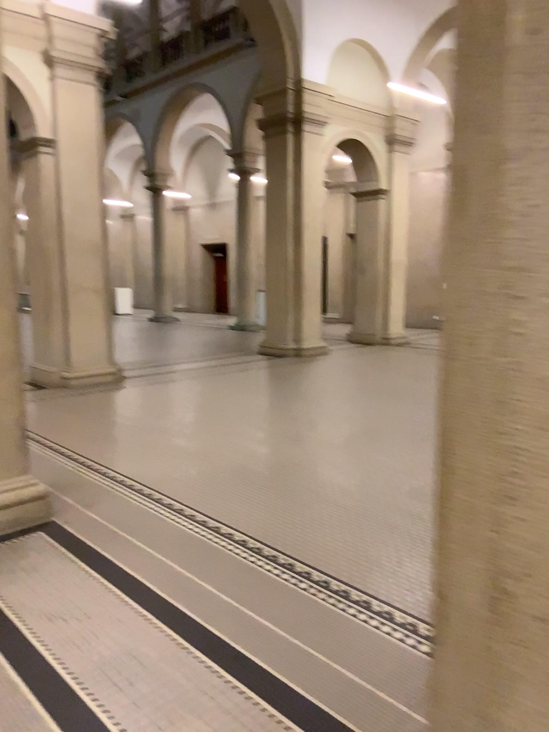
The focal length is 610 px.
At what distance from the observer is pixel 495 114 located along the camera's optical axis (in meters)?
0.81

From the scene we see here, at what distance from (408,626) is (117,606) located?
1294mm

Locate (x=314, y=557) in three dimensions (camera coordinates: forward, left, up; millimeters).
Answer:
(3222, -213, -1015)

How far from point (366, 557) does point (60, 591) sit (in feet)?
5.04

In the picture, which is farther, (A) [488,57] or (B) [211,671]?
(B) [211,671]

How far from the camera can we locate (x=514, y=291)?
2.10 ft

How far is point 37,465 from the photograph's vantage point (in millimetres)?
4687

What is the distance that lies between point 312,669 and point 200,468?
8.00 feet

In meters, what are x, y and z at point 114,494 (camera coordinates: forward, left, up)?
(4.13, 1.09, -0.87)

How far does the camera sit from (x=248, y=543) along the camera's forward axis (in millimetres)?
3400

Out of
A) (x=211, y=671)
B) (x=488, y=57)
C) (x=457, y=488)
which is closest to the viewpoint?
(x=488, y=57)

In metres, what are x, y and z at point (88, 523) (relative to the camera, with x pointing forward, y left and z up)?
(3.70, 1.13, -0.96)

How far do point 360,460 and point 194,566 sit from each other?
1.97 m

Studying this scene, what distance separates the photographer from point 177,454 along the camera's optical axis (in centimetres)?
491

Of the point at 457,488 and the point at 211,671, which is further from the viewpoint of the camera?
the point at 211,671

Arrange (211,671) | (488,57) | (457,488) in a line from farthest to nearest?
(211,671) > (457,488) > (488,57)

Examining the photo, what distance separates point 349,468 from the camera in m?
4.59

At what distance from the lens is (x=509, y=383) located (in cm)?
67

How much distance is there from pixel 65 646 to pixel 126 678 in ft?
1.15

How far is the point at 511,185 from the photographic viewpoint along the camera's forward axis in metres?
0.64

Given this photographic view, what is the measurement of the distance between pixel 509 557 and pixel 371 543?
9.26ft

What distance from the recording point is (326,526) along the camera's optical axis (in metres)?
3.61
